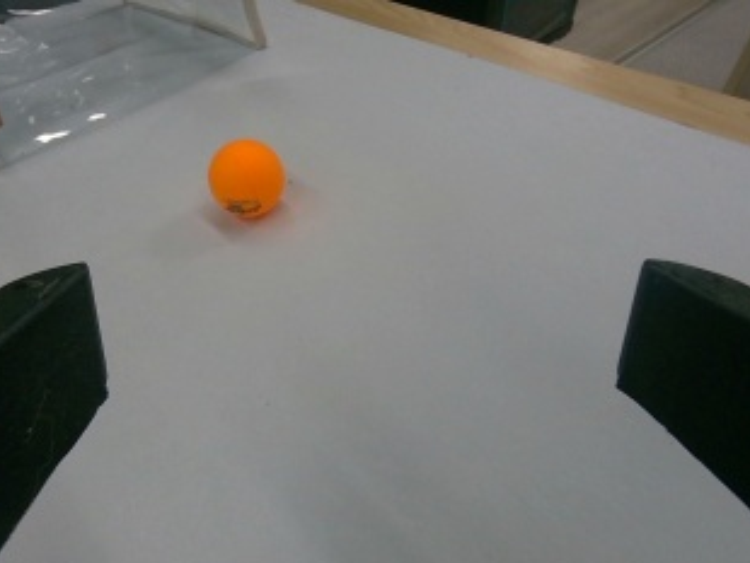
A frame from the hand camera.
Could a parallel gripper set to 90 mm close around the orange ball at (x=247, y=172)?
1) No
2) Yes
2
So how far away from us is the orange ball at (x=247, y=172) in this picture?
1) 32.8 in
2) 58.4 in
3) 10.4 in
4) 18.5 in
3
